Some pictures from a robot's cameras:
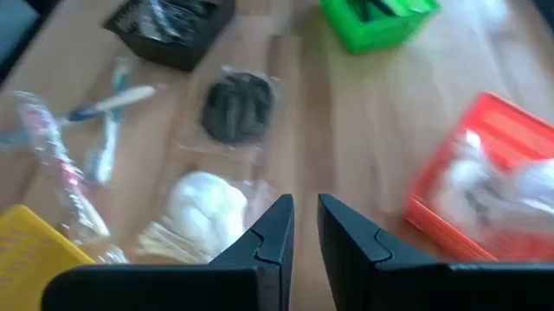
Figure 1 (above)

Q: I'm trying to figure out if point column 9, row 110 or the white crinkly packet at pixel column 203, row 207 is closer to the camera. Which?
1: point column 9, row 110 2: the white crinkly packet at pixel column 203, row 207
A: 2
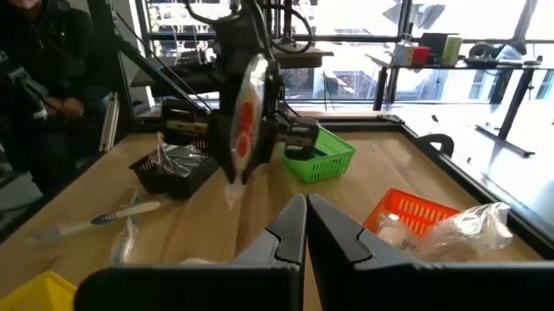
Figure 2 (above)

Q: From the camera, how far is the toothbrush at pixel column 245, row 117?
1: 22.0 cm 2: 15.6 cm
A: 1
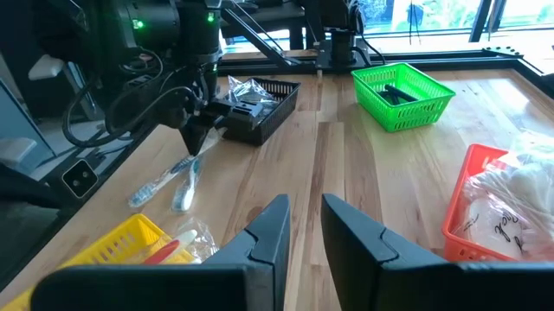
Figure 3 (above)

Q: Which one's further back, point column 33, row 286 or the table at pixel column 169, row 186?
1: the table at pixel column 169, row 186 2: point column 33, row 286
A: 1
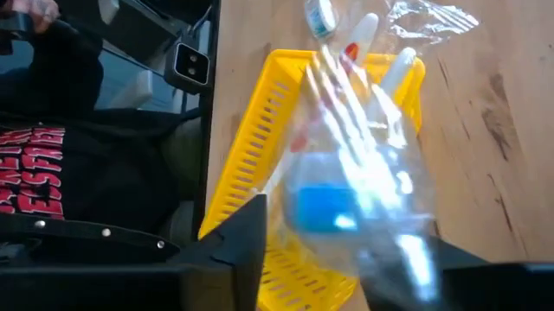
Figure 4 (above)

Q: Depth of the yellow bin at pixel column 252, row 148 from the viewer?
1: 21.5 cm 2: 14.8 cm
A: 1
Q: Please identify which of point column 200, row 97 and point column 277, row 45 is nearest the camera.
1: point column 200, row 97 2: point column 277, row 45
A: 2
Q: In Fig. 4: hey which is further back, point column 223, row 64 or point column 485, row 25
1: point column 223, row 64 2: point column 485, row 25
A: 1
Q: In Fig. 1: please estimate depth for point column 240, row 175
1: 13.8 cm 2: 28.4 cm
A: 2
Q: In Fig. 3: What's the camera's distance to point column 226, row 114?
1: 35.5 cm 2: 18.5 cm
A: 1
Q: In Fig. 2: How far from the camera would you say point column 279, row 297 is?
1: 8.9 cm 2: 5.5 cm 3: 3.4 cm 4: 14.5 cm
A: 3
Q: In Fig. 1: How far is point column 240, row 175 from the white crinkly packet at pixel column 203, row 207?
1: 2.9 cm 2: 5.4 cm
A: 2
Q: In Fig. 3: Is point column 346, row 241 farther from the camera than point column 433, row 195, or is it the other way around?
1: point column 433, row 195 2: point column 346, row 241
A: 1
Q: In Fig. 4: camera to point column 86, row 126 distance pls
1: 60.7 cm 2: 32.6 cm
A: 1
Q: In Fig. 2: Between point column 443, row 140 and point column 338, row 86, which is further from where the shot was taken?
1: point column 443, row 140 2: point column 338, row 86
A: 2
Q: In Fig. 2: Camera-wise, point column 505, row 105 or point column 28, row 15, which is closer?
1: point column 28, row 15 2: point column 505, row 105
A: 1
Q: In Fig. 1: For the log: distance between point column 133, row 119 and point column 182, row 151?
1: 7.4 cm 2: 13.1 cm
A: 1
